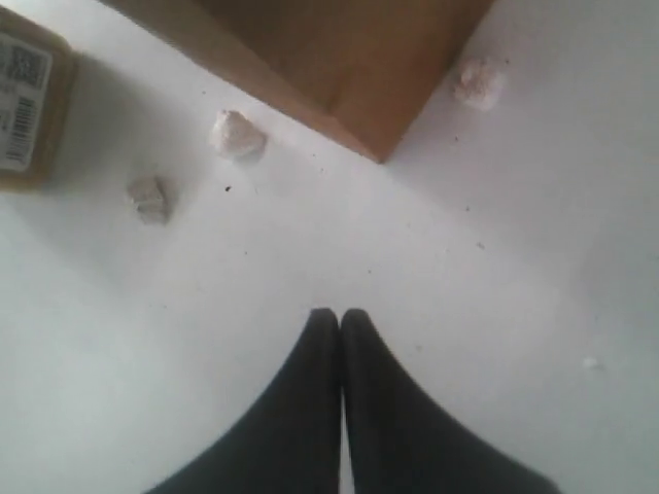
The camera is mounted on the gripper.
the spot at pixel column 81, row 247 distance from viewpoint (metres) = 0.249
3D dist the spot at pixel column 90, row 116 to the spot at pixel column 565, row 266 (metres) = 0.227
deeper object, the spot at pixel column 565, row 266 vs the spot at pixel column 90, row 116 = spot at pixel column 90, row 116
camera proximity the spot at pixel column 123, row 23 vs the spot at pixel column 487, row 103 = spot at pixel column 487, row 103
